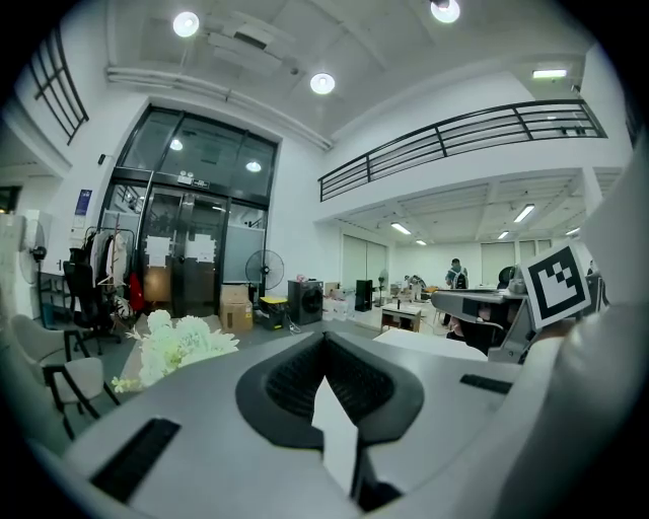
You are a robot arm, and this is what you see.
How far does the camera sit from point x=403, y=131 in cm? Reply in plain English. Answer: Approximately 267 cm.
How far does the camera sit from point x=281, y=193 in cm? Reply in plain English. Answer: Approximately 379 cm.
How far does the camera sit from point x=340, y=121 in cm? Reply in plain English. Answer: Approximately 373 cm.
